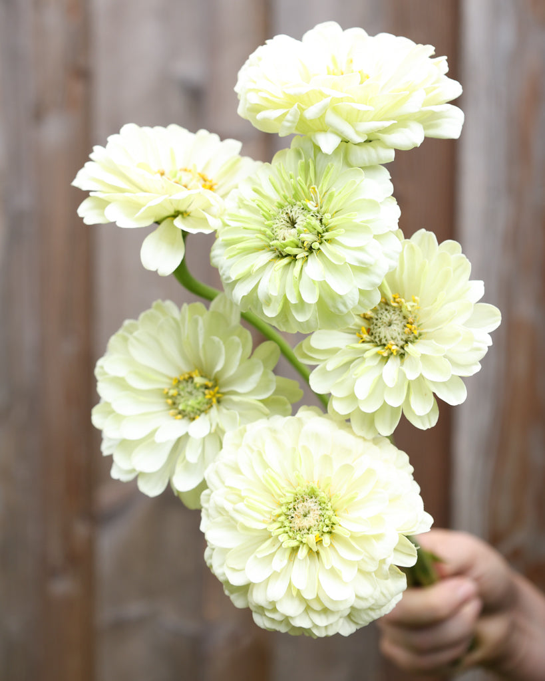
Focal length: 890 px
(1) How far from the camera would you say the bouquet of white zinnia near x=303, y=279 is?
Solution: 37 cm
(2) please estimate depth for the flower stem near x=249, y=318
Solution: 43 cm
(3) How far off is the white zinnia flower near x=311, y=523 from whoever took this picture?
Solution: 38 cm
(4) Compute the norm of the vector from the white zinnia flower near x=311, y=523 to the bouquet of white zinnia near x=303, y=279.
Solution: 10 cm
(5) depth of the green flower center near x=305, y=517
Solution: 38 cm
(6) What is the distance between the camera and the pale yellow flower center near x=391, y=325?
Solution: 40 cm
